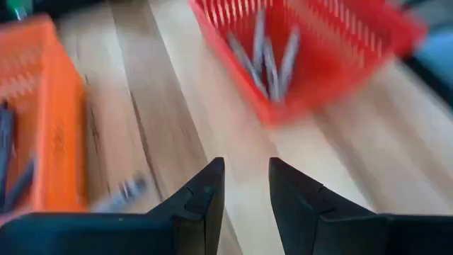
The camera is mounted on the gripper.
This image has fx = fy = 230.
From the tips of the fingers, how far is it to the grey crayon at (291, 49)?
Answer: It's 13.7 cm.
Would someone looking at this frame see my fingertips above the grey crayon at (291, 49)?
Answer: No.
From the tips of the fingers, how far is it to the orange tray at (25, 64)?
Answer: It's 20.7 cm.
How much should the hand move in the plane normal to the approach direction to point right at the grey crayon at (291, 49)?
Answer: Move the gripper 4.6 cm to the right and 5.2 cm up.
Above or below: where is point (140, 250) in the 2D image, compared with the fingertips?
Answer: Point (140, 250) appears below the fingertips in the 2D image.
